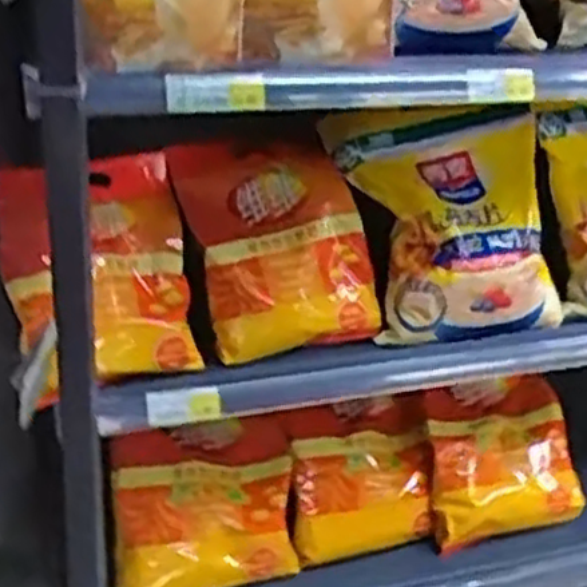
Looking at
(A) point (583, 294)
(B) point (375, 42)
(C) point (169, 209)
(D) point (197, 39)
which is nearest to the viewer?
(D) point (197, 39)

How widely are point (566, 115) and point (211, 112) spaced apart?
573 millimetres

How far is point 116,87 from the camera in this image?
3.076 ft

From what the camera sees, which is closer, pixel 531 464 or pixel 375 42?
pixel 375 42

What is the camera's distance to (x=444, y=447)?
53.59 inches

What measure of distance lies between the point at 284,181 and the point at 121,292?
264mm

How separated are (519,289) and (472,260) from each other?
80 mm

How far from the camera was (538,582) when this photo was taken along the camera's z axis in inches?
56.14

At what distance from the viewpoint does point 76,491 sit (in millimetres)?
903

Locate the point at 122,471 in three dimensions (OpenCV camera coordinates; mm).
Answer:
(-218, 226, 1226)

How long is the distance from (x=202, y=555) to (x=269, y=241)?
42.3 centimetres

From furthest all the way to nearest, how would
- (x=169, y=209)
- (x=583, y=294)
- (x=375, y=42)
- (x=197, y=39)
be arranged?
(x=583, y=294)
(x=169, y=209)
(x=375, y=42)
(x=197, y=39)

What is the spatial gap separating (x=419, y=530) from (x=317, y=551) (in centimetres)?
15.6

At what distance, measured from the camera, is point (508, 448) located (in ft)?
4.60

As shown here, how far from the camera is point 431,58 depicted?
1090mm

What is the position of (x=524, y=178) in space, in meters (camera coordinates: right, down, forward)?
(0.308, -0.153, 1.262)

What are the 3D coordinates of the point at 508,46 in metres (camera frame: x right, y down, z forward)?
(0.263, -0.302, 1.150)

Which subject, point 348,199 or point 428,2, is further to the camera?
point 348,199

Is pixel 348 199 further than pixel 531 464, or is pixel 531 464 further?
pixel 531 464

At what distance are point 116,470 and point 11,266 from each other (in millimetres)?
307

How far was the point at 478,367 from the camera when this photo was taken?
4.115 feet

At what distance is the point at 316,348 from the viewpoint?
117.9cm

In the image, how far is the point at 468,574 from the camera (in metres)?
1.38
